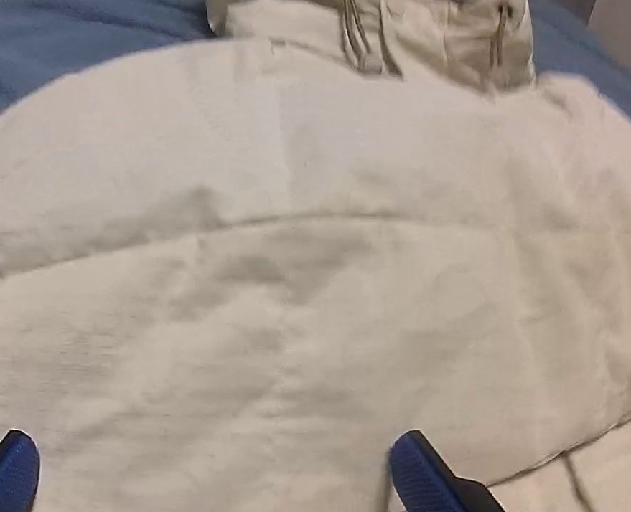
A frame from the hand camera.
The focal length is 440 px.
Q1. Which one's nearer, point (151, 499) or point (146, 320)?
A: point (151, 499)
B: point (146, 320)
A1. A: point (151, 499)

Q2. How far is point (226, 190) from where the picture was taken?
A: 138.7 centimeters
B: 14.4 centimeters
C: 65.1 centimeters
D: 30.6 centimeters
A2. B: 14.4 centimeters

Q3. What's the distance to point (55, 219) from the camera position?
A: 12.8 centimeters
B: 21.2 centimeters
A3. A: 12.8 centimeters

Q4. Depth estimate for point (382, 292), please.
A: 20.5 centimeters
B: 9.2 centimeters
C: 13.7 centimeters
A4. C: 13.7 centimeters

